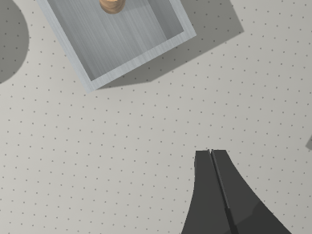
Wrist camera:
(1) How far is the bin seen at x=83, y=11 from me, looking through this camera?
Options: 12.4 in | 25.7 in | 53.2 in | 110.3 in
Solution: 12.4 in
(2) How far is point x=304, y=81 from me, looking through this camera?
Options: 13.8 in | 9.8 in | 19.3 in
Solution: 13.8 in
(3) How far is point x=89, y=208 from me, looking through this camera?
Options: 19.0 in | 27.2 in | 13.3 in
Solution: 13.3 in
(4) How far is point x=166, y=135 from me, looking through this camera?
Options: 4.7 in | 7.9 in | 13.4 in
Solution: 13.4 in
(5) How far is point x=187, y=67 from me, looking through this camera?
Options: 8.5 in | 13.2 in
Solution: 13.2 in
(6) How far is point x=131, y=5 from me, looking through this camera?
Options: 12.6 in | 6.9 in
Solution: 12.6 in
